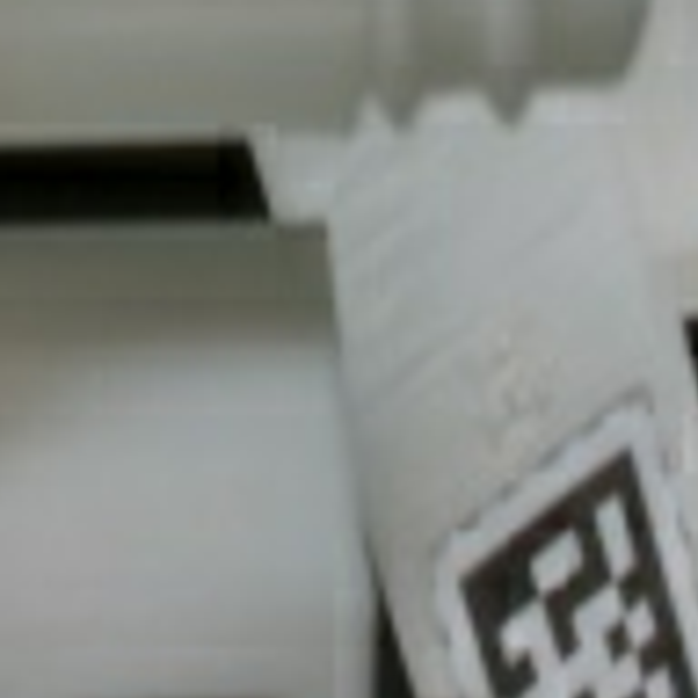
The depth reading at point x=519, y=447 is 12.9cm.
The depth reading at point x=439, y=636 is 13.2cm.
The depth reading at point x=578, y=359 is 12.8cm.
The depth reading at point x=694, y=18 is 12.1cm.
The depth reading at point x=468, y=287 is 12.6cm.
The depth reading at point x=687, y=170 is 12.5cm.
